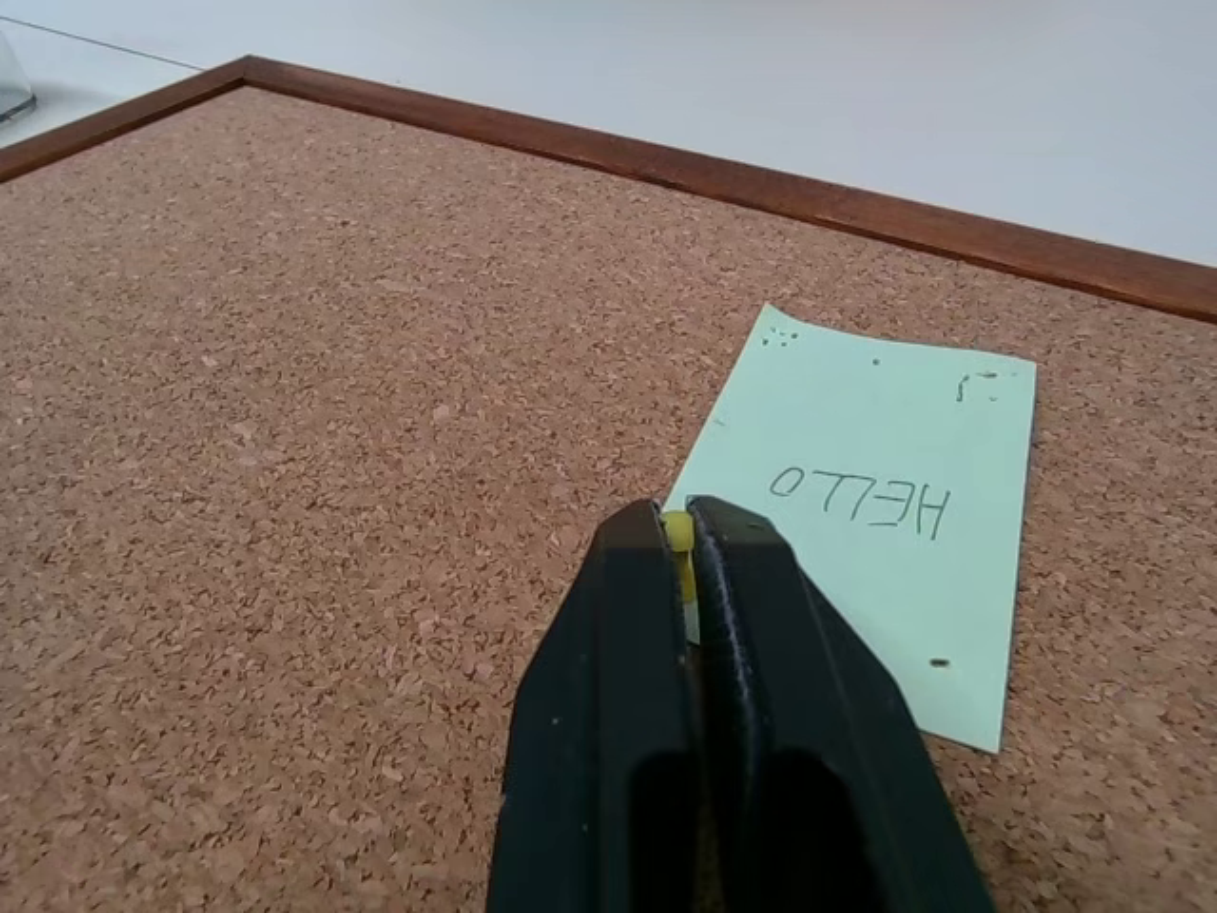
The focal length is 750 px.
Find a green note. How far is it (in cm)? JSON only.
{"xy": [881, 451], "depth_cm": 12.4}
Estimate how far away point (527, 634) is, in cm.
10.4
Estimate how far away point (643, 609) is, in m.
0.074
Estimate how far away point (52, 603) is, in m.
0.110
